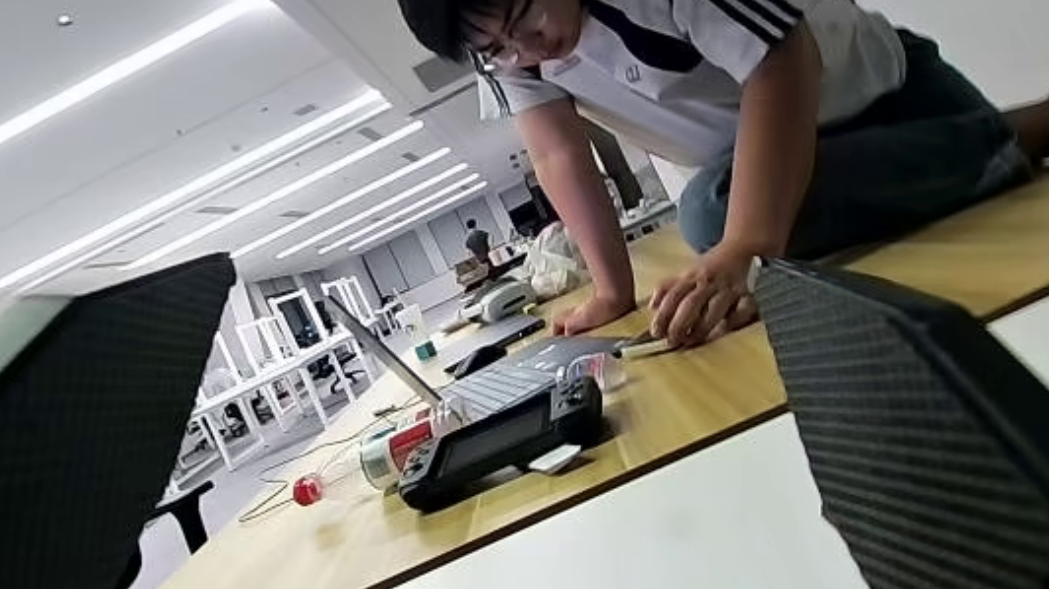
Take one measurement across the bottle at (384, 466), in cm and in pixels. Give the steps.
Real size ≈ 5.6 cm
Edge pixels: (371, 436), (393, 484)
Size in pixels = √((393 − 371)² + (484 − 436)²) = 53 px
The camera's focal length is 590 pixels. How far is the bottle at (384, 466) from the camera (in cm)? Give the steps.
Depth = focal length × real size / size in pixels = 590 × 5.6 / 53 = 62.3 cm
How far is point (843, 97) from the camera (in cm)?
84.3
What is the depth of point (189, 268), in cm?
8.0
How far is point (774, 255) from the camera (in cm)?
68.3
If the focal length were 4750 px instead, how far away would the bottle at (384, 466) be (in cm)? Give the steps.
Depth = focal length × real size / size in pixels = 4750 × 5.6 / 53 = 501.9 cm
